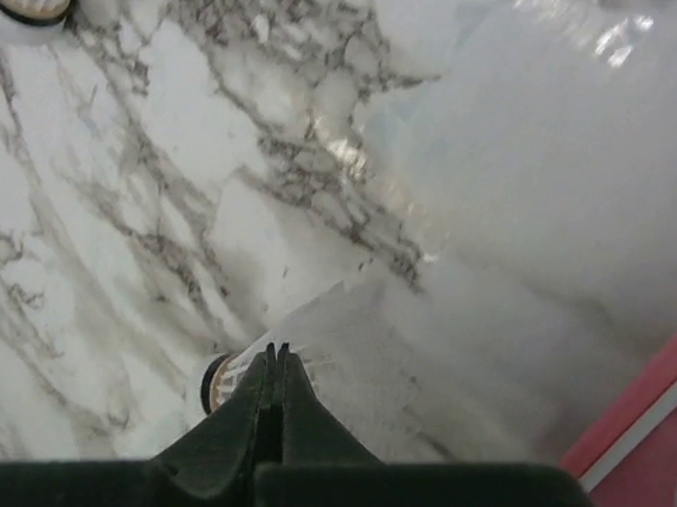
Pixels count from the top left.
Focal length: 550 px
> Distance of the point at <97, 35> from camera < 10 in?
yes
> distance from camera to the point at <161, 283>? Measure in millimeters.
The point at <161, 283> sits about 221 mm away.
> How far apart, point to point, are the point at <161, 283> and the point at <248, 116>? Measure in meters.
~0.082 m
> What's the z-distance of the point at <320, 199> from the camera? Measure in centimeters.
Estimated at 17.3 cm.
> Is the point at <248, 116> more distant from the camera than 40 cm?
no
